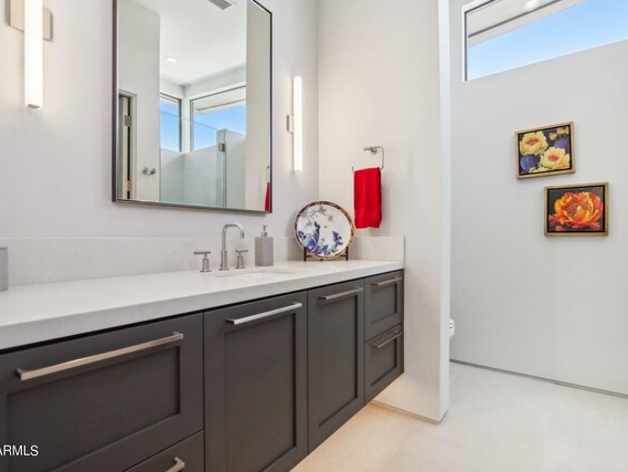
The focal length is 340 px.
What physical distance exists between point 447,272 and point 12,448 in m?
2.00

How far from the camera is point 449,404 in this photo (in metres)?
2.19

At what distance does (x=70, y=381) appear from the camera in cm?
65

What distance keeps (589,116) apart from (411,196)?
1.46 m

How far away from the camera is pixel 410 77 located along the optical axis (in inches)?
81.7

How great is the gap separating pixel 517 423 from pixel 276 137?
7.25 ft

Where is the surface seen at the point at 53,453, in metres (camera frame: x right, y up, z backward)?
(-0.48, -0.40, -0.63)

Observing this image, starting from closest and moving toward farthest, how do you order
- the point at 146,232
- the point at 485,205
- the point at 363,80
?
the point at 146,232 < the point at 363,80 < the point at 485,205

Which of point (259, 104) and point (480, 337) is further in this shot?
point (480, 337)

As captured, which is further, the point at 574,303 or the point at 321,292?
the point at 574,303

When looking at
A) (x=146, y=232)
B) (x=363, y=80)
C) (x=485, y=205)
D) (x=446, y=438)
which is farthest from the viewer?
(x=485, y=205)

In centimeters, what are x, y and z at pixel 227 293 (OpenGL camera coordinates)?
(-24, -16, -96)

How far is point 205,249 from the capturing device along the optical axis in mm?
1665

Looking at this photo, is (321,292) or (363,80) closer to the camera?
(321,292)

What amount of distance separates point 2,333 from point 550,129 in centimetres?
308

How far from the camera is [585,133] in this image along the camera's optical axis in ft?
7.75

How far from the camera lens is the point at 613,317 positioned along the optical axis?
2276mm

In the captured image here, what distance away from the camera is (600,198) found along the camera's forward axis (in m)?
2.30

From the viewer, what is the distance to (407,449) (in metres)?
1.76

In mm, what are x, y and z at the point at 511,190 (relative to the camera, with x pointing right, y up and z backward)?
(1526, 350, -2638)

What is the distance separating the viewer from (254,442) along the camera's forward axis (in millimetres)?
1038

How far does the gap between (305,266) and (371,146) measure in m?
0.96

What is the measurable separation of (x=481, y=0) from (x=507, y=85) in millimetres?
813
